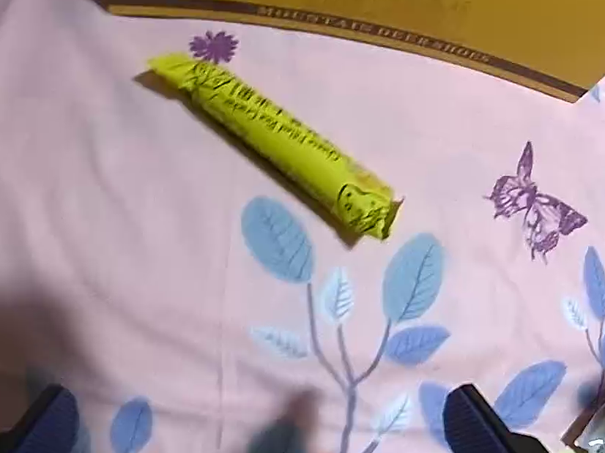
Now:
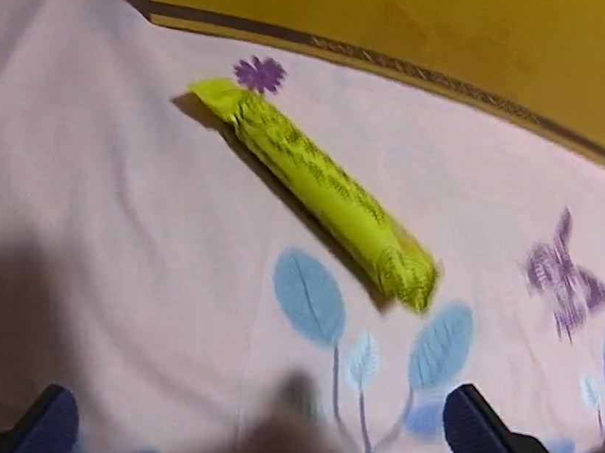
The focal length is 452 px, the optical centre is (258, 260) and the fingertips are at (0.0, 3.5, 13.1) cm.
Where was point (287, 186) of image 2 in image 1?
[245, 140]
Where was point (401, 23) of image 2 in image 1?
out of view
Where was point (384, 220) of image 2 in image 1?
[339, 159]
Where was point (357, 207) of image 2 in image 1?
[313, 150]
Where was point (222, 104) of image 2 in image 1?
[176, 73]
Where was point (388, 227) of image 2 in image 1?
[343, 165]
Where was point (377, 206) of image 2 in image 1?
[331, 147]
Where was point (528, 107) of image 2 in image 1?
[477, 49]
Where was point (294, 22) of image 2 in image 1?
out of view
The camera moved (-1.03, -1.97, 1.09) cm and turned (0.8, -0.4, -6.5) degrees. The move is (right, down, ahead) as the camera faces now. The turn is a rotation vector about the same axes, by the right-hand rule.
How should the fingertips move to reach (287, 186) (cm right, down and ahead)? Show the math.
Same point in image 1: (245, 140)
Lens distortion: small
Without the rotation = (245, 140) rotated by (-0.8, 0.4, 6.5) degrees = (261, 146)
Disparity in y = 146 - 186 = -40 px
Pixels from centre = 146 - 260 = -114 px
Depth = (focal length * move down - pixels from centre * move ahead) / disparity = (452 * (-1.97) - (-114) * 1.09) / (-40) = (-890.44 - (-124.26)) / (-40) = -766.18 / (-40) = 19.2 cm
Right of the camera = (x - centre x) * depth / focal length = (287 - 258) * 19.2 / 452 = 1.2 cm
Down from the camera = (y - centre y) * depth / focal length = (186 - 260) * 19.2 / 452 = -3.1 cm
Offset = (right, down, depth) - fingertips = (1.2, -3.1, 19.2) - (0.0, 3.5, 13.1) = (1.2, -6.6, 6.1) cm
Between the fingers? no
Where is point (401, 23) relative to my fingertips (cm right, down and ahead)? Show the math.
Same point in image 1: out of view, so can't triangulate
Depth: about 18.2 cm
Right of the camera: about 6.6 cm
Down from the camera: about -11.0 cm
Offset = (right, down, depth) - fingertips = (6.6, -11.0, 18.2) - (0.0, 3.5, 13.1) = (6.6, -14.5, 5.1) cm
Between the fingers? no
